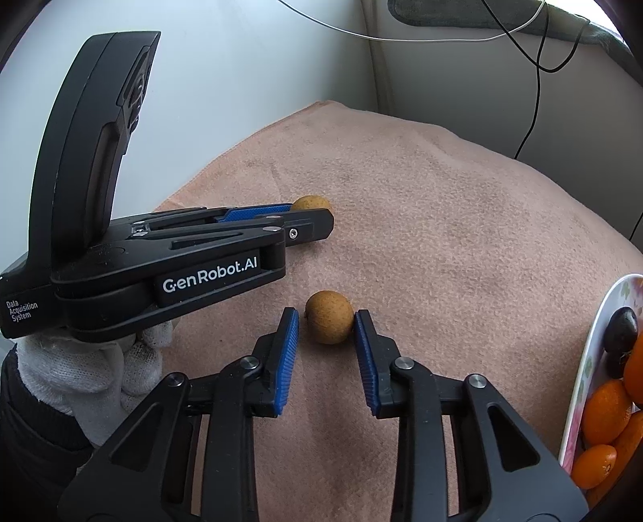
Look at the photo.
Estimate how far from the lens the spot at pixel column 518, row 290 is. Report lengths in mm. 110
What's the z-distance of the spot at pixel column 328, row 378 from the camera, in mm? 111
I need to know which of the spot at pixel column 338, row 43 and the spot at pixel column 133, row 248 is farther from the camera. spot at pixel column 338, row 43
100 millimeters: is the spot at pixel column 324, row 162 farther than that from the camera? yes
